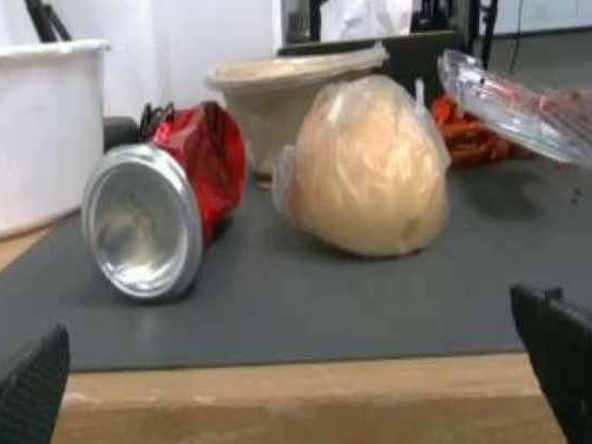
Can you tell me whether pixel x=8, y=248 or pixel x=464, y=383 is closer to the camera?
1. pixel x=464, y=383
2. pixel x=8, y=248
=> 1.
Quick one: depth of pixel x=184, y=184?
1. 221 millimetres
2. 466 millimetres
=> 1.
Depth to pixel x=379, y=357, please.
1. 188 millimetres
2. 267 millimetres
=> 1.
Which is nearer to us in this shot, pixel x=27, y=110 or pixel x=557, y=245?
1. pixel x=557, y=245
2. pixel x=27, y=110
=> 1.
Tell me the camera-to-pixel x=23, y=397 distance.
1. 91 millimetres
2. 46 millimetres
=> 1.
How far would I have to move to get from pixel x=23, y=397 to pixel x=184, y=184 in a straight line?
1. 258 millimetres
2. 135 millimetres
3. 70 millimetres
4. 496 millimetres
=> 2.
